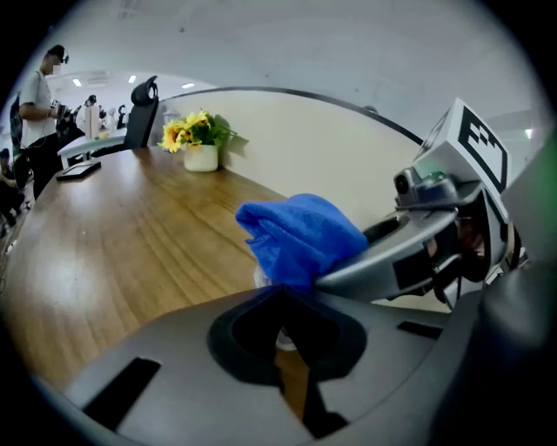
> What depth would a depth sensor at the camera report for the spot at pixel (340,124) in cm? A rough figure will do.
24
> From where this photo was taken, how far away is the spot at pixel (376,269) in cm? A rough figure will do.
6
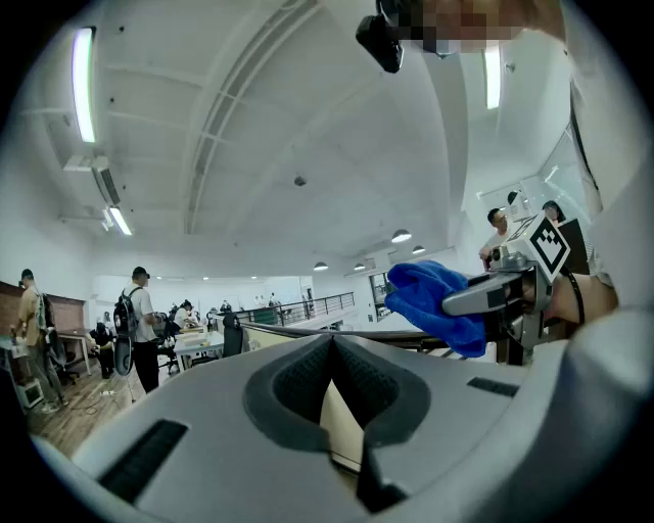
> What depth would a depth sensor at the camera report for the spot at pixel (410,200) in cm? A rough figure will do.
384
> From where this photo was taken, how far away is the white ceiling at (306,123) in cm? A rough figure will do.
191
